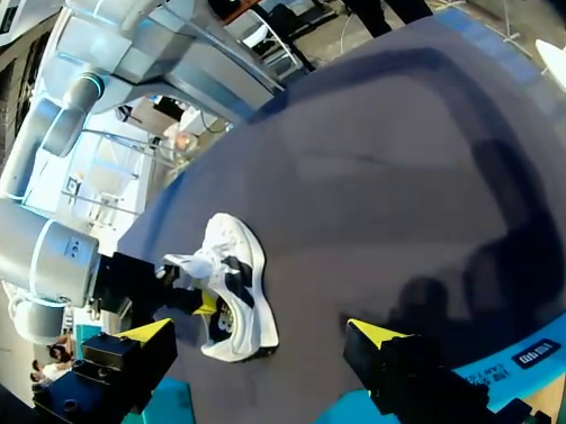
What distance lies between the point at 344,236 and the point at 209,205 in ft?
1.195

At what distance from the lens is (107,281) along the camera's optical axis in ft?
0.718

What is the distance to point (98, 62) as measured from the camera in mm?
408

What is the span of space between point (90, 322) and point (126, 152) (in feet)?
8.955

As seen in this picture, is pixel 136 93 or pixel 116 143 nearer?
pixel 136 93

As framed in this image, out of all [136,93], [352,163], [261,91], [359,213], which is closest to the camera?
[359,213]

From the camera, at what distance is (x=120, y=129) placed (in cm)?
287.0

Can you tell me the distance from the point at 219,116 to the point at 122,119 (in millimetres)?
2579

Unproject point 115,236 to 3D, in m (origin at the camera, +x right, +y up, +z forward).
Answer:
(-2.610, -0.336, 3.043)

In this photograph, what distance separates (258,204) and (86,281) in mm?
351

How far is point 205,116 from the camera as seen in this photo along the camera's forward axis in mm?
2176

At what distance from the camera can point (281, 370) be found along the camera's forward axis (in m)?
0.336

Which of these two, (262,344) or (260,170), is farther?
(260,170)

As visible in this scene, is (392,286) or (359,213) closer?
(392,286)

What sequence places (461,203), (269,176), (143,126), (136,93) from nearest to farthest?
(461,203)
(269,176)
(136,93)
(143,126)

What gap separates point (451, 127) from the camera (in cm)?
29.3

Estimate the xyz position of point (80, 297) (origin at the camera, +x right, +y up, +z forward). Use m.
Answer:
(-0.231, -0.093, 0.185)

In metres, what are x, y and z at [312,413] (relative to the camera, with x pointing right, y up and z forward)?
(0.056, -0.316, 0.276)

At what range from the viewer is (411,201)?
0.310 m

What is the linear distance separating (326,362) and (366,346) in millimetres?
289

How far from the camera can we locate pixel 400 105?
1.177 feet

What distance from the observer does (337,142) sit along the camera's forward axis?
41.6 cm

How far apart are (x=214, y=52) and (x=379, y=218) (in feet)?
2.566
